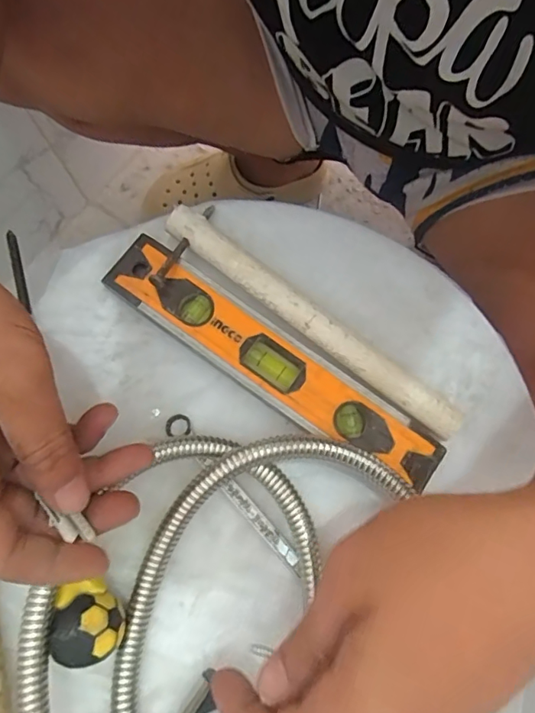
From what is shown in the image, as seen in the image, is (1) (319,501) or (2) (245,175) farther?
(2) (245,175)

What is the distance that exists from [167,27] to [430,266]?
0.955 ft

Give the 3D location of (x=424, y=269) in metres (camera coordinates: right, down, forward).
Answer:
(0.101, -0.056, 0.325)

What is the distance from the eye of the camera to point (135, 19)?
394 mm

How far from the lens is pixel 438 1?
231 millimetres

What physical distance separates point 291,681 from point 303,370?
6.06 inches

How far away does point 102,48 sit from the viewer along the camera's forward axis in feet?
1.274

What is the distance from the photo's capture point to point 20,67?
35.6 centimetres

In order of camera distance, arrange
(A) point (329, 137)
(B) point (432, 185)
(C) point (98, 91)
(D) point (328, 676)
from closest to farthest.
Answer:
(D) point (328, 676), (C) point (98, 91), (B) point (432, 185), (A) point (329, 137)

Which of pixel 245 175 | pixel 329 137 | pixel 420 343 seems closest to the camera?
pixel 420 343

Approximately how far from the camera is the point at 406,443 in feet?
0.941

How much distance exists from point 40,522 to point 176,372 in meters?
0.112

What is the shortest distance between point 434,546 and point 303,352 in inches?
5.77

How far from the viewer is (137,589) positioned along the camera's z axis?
26.4 cm

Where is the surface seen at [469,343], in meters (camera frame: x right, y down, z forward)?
(0.126, -0.008, 0.317)

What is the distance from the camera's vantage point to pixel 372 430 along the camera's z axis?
0.291 m

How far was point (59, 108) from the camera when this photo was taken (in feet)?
1.318

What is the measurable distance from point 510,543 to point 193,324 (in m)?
0.197

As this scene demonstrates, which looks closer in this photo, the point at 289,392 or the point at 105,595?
the point at 105,595

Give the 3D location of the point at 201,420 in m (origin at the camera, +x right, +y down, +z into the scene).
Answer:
(-0.039, 0.037, 0.297)

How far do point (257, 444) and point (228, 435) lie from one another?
0.031 meters

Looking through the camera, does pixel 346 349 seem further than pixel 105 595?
Yes

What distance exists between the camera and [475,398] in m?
0.308
